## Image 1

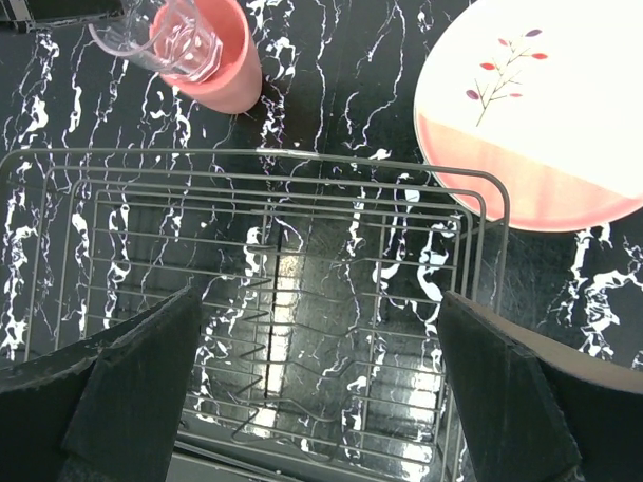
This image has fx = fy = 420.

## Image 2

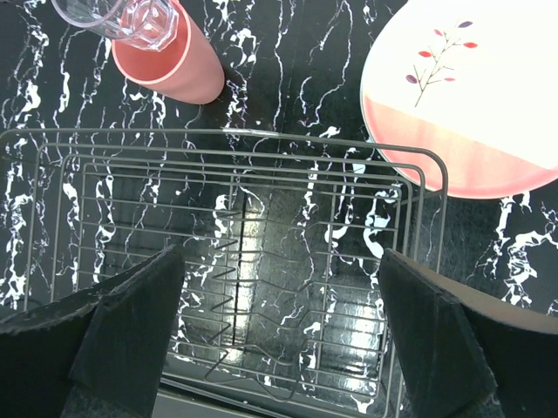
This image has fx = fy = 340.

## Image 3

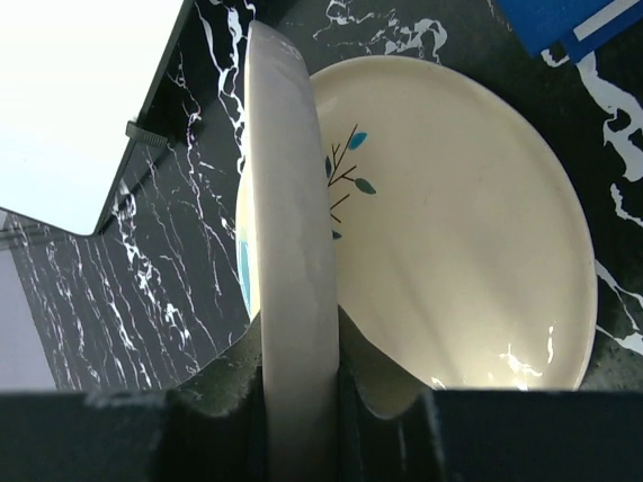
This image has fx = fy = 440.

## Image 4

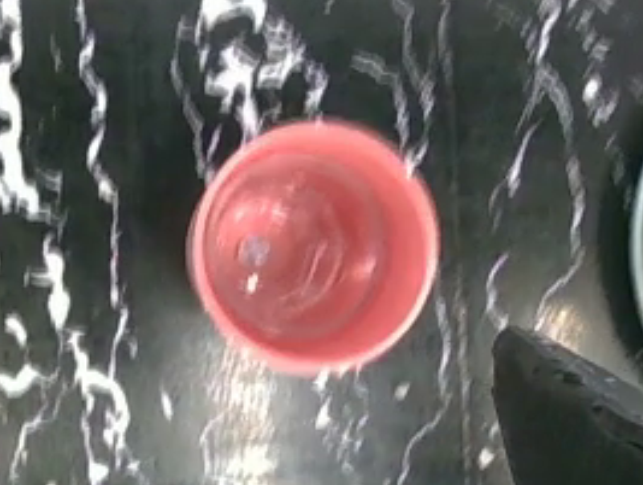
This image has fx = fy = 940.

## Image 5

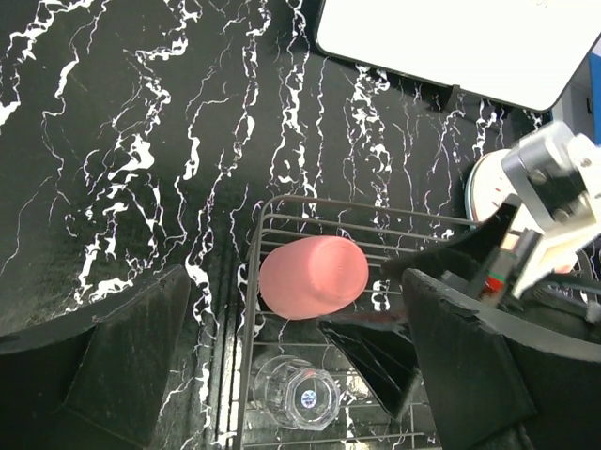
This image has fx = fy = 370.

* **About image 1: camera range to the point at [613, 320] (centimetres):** 33
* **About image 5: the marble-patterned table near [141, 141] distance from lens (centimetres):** 39
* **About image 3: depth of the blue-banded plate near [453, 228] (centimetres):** 19
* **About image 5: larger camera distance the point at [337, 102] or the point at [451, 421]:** point at [337, 102]
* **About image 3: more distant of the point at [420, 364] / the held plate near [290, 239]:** point at [420, 364]
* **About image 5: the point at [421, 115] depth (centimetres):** 55
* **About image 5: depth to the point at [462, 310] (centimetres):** 10
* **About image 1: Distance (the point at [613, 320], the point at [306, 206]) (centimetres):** 28
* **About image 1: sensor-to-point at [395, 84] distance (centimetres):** 38
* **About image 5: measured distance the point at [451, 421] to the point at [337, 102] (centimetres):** 46
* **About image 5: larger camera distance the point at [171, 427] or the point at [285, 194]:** point at [285, 194]
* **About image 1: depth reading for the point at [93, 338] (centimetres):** 10
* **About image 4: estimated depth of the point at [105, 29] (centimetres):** 39
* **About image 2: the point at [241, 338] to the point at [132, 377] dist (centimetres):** 30
